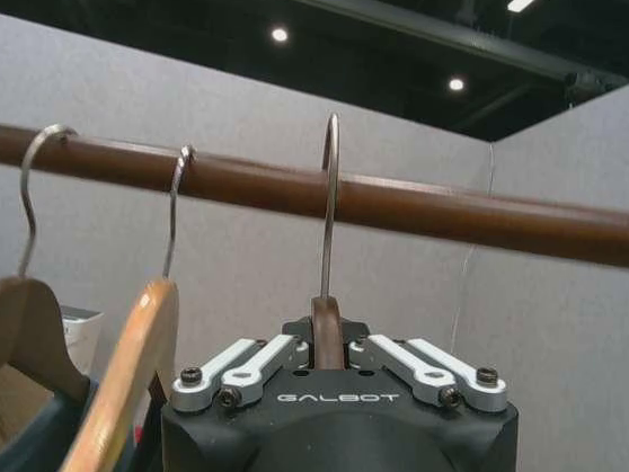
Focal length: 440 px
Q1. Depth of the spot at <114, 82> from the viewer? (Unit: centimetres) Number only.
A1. 106

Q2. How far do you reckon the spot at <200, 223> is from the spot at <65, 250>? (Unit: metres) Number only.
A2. 0.33

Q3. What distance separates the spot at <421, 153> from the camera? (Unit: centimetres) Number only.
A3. 116

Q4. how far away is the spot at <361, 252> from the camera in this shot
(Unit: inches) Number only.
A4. 46

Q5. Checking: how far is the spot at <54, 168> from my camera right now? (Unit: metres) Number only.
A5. 0.23

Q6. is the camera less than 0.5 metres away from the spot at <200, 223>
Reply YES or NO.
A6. NO

